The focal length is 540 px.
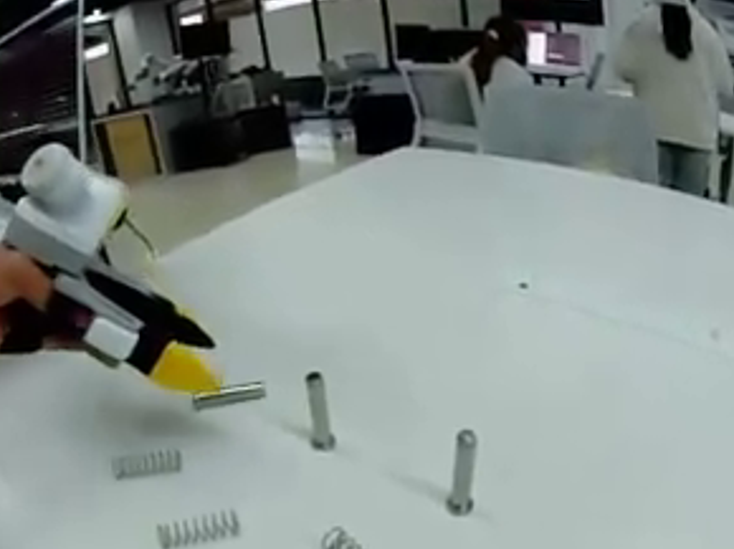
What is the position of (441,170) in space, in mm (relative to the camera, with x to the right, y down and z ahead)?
(150, -210, 1051)

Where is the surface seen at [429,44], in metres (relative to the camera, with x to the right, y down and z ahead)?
(0.712, -2.463, 5.304)

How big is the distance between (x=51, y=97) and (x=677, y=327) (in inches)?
29.02

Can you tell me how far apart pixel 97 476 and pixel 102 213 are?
0.631 ft

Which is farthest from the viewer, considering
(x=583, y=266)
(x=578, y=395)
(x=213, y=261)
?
(x=213, y=261)

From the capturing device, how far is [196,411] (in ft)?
1.317

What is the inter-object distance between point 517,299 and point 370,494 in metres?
0.297

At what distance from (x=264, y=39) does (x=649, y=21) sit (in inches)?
187.39

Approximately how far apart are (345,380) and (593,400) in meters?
0.201

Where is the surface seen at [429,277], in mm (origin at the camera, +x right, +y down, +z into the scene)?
(69, 1, 598)

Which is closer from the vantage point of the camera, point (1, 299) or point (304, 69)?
point (1, 299)

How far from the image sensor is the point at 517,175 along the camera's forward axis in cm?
100.1

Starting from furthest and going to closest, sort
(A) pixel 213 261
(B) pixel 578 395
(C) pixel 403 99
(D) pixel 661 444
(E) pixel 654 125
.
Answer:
(C) pixel 403 99, (E) pixel 654 125, (A) pixel 213 261, (B) pixel 578 395, (D) pixel 661 444

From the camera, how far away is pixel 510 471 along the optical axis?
1.066ft

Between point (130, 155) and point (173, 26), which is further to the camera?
point (173, 26)

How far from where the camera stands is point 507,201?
854 mm

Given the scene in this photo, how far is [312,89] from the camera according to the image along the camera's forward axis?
18.619ft

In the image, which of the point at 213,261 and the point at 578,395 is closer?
the point at 578,395

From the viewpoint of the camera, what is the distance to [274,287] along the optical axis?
60.4 centimetres

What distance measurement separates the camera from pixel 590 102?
124.6cm

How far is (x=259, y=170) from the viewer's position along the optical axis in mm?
4705

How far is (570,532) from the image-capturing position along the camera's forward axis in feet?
0.903

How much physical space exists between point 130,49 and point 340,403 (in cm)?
644.5
